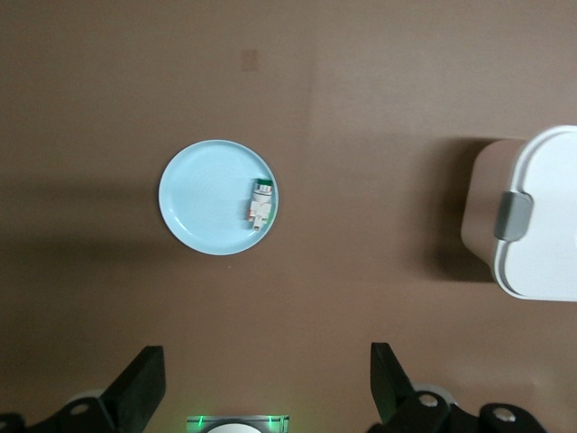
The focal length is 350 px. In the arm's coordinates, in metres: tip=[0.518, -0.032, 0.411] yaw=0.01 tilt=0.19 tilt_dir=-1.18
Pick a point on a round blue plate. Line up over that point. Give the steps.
Round blue plate: at (207, 182)
Spot straight below the gripper: (266, 193)
Offset right in the picture ≈ -0.092 m
Offset up in the picture ≈ 0.016 m
Picture right, in the arm's axes = (cos(yaw), sin(yaw)) = (cos(0.01), sin(0.01)) = (1.000, 0.010)
Picture up, in the arm's axes = (-sin(yaw), cos(yaw)) = (-0.010, 1.000)
Move = offset right * picture right + offset up * picture up = -0.092 * (1.000, 0.010) + 0.016 * (-0.010, 1.000) = (-0.092, 0.015) m
Goal = tip + move = (0.518, -0.032) + (-0.092, 0.015) = (0.426, -0.017) m
Distance to move = sqrt((-0.092)^2 + 0.015^2) = 0.093 m
Lined up already (within 0.02 m)? 0.093 >= 0.02, so no
